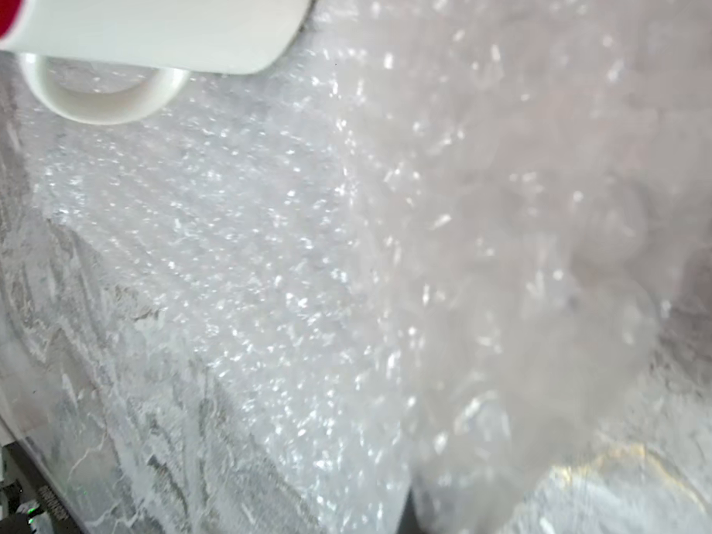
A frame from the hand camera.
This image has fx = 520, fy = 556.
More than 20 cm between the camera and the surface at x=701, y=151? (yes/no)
no
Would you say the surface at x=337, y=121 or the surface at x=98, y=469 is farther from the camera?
surface at x=98, y=469
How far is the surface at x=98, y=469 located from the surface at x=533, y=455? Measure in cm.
33.9
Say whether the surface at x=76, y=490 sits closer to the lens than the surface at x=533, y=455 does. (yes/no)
no
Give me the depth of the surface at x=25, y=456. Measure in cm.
51.1
